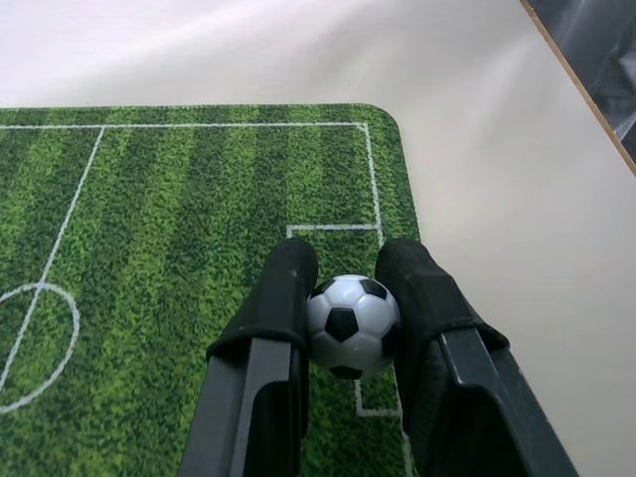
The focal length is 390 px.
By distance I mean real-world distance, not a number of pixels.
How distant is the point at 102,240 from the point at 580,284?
162 mm

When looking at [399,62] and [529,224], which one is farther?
[399,62]

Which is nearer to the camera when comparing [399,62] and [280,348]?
[280,348]

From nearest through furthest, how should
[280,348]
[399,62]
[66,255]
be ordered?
[280,348], [66,255], [399,62]

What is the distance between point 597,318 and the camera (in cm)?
12.1

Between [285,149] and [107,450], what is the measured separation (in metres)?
0.117

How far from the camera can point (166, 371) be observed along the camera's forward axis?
4.33 inches

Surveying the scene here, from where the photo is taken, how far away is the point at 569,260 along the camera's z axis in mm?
132

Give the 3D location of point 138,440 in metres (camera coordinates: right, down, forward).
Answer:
(-0.047, 0.052, 0.101)

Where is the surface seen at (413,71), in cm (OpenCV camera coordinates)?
(4.7, -8.3, 19.1)

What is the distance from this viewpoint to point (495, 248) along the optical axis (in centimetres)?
13.5

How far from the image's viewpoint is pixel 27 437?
0.102m

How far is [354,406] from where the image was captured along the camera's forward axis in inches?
4.17

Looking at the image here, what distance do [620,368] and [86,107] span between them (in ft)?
0.740

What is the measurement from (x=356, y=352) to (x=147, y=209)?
0.102 m

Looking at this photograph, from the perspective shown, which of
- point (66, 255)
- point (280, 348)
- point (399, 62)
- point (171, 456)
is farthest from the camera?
point (399, 62)

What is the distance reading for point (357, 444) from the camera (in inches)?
3.98

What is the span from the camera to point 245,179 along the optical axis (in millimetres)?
151

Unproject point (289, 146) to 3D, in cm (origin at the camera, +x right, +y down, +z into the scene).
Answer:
(-1.2, -3.9, 16.2)

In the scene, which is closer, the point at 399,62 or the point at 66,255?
the point at 66,255

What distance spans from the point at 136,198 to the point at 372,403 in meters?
0.109

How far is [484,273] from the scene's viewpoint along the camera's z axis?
0.130 meters

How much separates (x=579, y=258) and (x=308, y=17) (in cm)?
18.9
